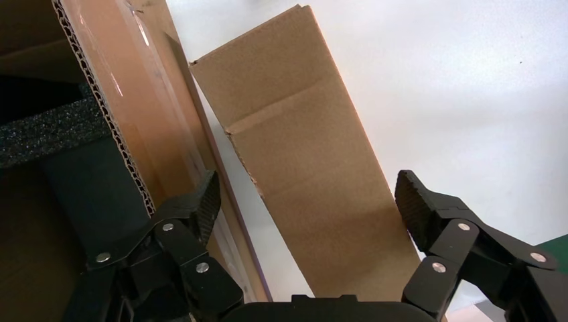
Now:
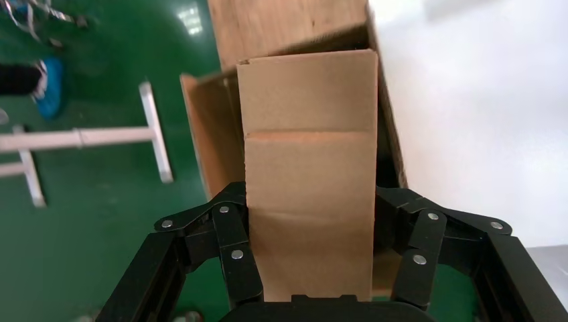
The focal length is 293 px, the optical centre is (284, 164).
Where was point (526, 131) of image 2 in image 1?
[386, 155]
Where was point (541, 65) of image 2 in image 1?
[394, 72]
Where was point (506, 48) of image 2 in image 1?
[354, 48]
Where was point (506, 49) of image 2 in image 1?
[355, 49]
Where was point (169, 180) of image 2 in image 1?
out of view
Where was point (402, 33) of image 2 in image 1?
[214, 19]
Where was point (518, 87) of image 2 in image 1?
[373, 100]
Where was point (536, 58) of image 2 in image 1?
[388, 63]
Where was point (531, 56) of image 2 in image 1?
[383, 60]
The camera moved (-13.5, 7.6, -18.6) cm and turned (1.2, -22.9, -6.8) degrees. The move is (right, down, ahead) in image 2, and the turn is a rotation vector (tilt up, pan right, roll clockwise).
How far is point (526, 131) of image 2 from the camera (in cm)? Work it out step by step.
In image 1: (386, 155)
Lens distortion: small
Corrected for the turn = (386, 155) rotated by (-1.2, 22.9, 6.8) degrees = (548, 183)
Disparity in y = 183 - 131 = 52 px
Pixels from centre = 183 - 164 = 19 px
Depth = (focal length * move down - pixels from centre * move ahead) / disparity = (293 * 7.6 - 19 * (-18.6)) / 52 = (2226.8 - (-353.4)) / 52 = 2580.2 / 52 = 49.6 cm
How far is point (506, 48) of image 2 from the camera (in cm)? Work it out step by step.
In image 1: (354, 48)
Lens distortion: small
Corrected for the turn = (354, 48) rotated by (-1.2, 22.9, 6.8) degrees = (515, 50)
Disparity in x = 515 - 506 = 9 px, too small to triangulate
Depth by eye ~ 47.3 cm
